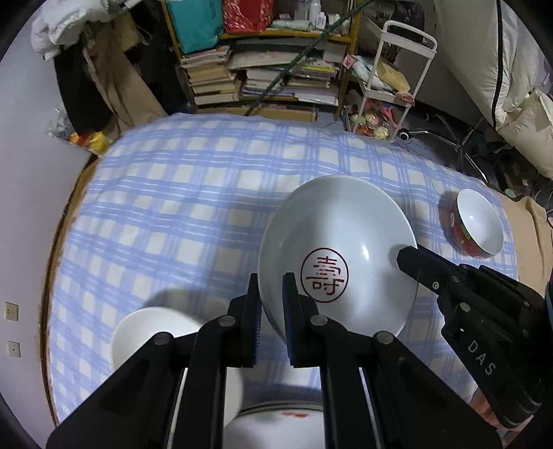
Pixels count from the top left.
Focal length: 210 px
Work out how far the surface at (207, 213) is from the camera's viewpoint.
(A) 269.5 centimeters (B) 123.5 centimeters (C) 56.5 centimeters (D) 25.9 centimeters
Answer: (D)
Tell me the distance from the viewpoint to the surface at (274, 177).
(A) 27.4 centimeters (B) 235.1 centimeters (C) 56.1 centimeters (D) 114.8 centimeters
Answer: (A)
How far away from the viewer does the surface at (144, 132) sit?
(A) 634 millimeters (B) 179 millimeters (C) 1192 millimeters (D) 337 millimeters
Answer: (D)
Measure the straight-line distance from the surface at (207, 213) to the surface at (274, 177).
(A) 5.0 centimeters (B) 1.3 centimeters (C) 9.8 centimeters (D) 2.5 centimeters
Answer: (C)
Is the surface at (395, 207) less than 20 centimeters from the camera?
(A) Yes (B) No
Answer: (A)
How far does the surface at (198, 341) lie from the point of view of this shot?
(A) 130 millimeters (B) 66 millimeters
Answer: (B)
